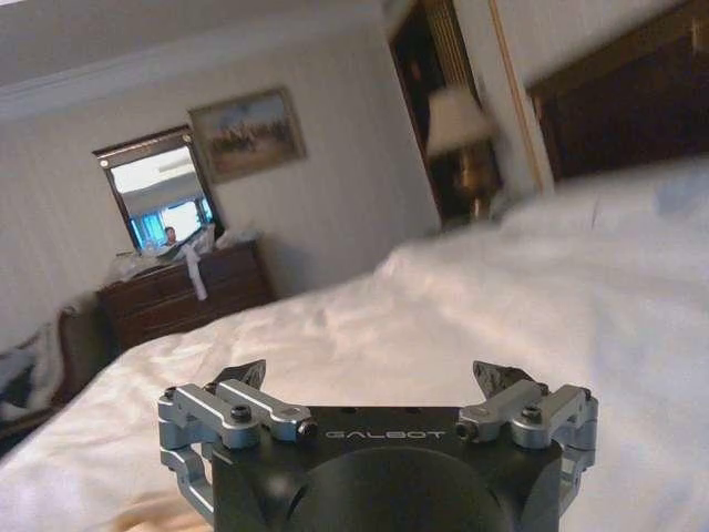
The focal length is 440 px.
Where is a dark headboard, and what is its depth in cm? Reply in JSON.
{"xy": [620, 104], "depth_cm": 160.3}
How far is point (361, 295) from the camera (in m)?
1.45
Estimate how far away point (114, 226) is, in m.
3.42
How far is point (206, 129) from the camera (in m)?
3.46
